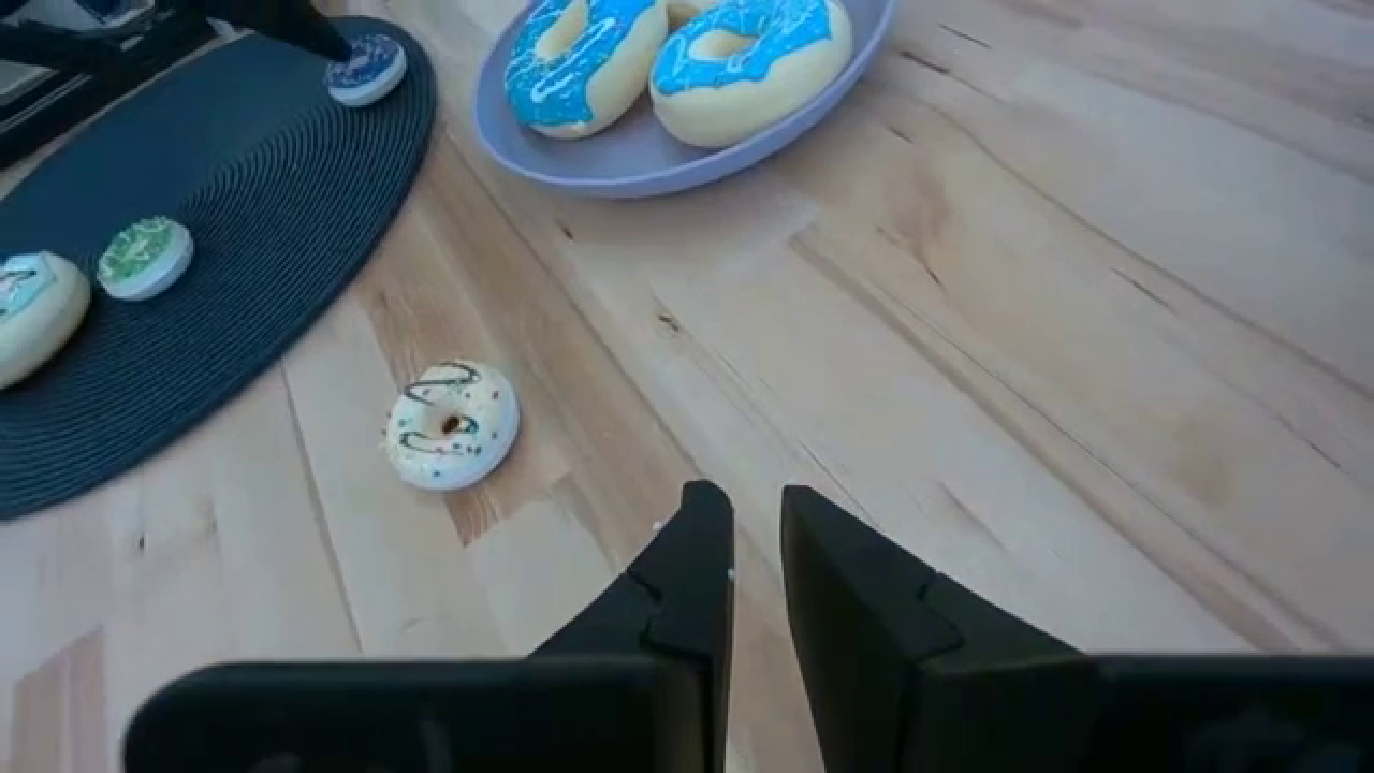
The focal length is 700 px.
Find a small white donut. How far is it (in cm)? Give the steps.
Location: (144, 260)
Edges: (110, 294), (179, 224)
Size in the image = sqrt((179 - 110)^2 + (294 - 224)^2) = 98 px
Physical size: about 4.9 cm
Distance = focal length * physical size / size in the image = 700 * 4.9 / 98 = 35.0 cm
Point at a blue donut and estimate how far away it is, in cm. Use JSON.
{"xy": [546, 82], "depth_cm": 30.0}
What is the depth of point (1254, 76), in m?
0.235
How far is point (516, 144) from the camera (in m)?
0.313
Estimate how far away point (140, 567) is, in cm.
26.9
